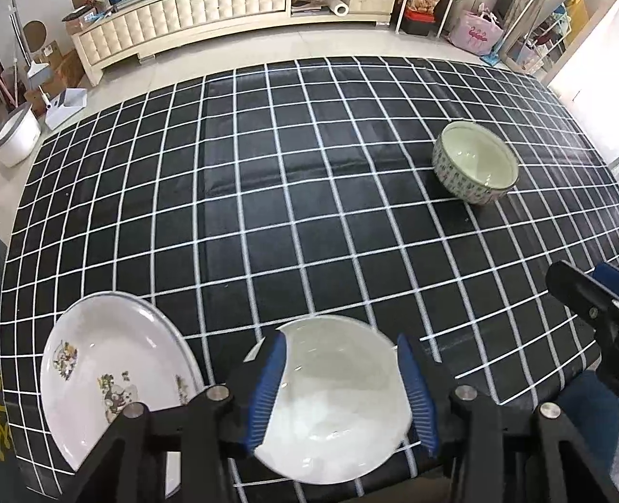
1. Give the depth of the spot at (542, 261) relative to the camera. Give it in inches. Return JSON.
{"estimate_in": 11.1}
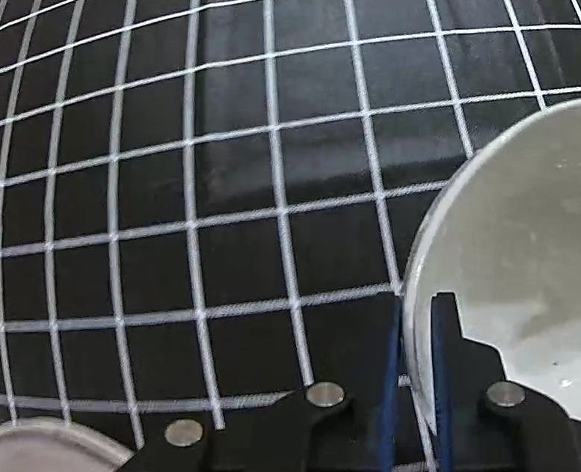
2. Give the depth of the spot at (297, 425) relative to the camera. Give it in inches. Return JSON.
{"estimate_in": 2.9}
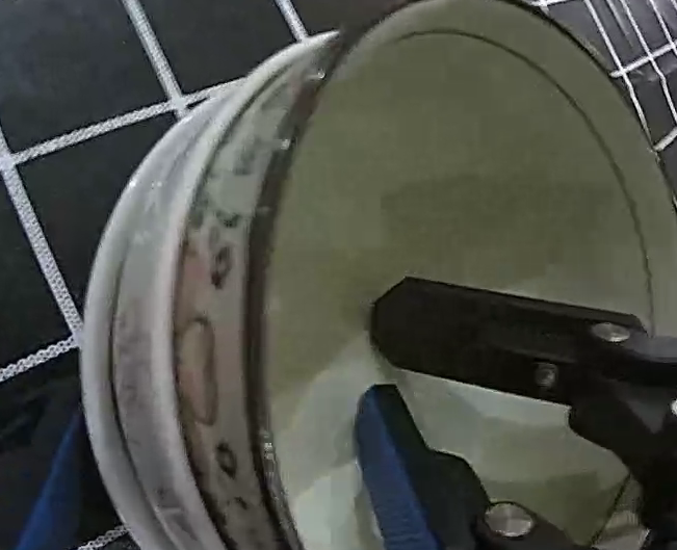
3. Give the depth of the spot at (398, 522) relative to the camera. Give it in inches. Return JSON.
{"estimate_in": 3.7}
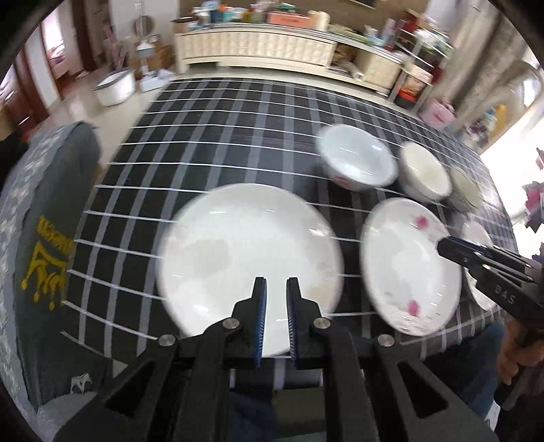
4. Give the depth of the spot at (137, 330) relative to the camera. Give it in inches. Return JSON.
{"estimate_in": 6.8}
